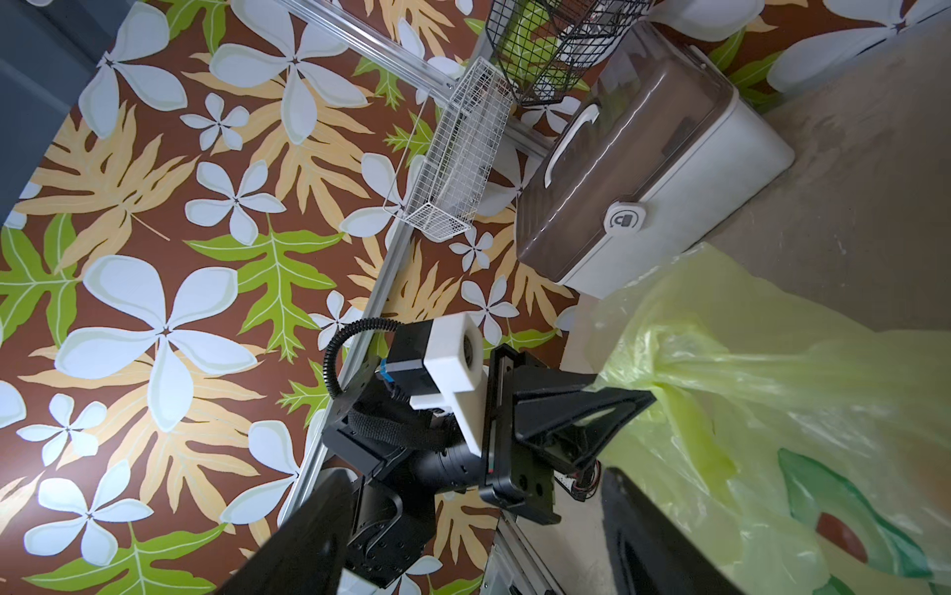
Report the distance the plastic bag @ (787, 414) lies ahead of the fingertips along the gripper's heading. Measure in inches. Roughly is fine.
2 inches
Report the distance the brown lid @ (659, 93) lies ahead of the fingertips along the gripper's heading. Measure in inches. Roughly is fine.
14 inches
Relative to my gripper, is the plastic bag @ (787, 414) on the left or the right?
right
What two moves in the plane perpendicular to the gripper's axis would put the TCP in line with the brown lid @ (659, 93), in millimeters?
right by 199 millimeters; up by 110 millimeters
